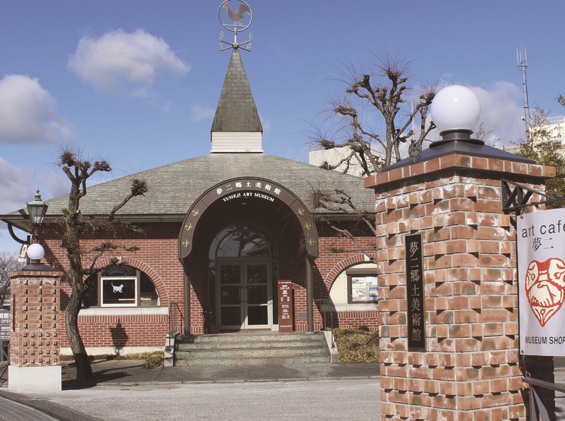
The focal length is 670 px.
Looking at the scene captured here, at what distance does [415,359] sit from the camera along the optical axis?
13.7 feet

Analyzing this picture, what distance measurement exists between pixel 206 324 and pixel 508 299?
1609 centimetres

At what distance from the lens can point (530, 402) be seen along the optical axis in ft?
13.1

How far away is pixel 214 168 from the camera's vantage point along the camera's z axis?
22.7 m

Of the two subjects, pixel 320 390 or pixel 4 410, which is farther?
pixel 320 390

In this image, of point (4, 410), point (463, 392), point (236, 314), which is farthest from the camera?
point (236, 314)

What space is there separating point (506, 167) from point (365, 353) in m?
12.8

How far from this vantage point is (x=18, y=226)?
20067 millimetres

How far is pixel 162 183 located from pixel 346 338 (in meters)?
7.78

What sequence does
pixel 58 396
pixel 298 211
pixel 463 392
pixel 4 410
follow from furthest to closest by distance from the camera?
pixel 298 211
pixel 58 396
pixel 4 410
pixel 463 392

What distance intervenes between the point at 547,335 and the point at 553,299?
210 mm

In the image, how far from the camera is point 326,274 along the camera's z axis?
19.7 m

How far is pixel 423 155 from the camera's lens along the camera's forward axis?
437cm

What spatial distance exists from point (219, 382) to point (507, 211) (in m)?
10.8

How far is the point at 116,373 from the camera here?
50.8ft

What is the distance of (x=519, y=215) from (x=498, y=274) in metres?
0.39

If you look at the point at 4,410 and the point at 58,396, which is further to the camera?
the point at 58,396

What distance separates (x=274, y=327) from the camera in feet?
66.3

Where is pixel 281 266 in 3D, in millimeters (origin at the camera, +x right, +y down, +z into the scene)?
(-25, 1668, 19934)

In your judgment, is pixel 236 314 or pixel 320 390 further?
pixel 236 314

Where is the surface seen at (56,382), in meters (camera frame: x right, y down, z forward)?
(-4.35, 3.31, 12.95)

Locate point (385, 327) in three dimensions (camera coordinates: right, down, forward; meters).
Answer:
(0.68, 0.77, 4.44)

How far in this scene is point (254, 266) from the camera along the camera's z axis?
67.4 feet
